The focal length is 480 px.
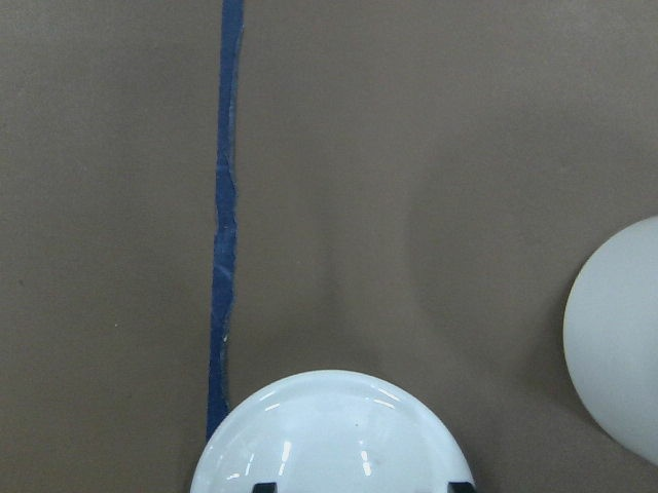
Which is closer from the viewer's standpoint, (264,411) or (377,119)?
(264,411)

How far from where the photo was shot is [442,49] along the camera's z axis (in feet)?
0.67

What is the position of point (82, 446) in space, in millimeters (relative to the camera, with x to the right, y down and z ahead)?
(-102, 82, 198)

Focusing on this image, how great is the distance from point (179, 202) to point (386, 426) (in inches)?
4.87

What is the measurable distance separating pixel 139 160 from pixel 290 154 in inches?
2.57

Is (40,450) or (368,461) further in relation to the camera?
(40,450)

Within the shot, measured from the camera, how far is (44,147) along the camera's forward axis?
207mm

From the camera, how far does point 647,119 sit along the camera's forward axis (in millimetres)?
199

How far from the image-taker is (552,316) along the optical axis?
195 mm

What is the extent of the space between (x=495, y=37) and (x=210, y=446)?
0.20 m

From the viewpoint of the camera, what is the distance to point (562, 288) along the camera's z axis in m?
0.20

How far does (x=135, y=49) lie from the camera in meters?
0.21

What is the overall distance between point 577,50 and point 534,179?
0.06 metres

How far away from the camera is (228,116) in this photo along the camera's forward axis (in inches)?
8.09

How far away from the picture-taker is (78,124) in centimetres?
20.7

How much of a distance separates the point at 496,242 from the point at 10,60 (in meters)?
0.23

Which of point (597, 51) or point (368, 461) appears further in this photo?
point (597, 51)

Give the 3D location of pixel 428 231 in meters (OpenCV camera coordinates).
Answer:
(0.041, -0.007, 0.199)

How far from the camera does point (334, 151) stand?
0.20 m

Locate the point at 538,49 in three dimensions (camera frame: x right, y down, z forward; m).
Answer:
(0.089, -0.085, 0.203)

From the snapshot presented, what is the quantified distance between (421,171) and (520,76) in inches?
2.31
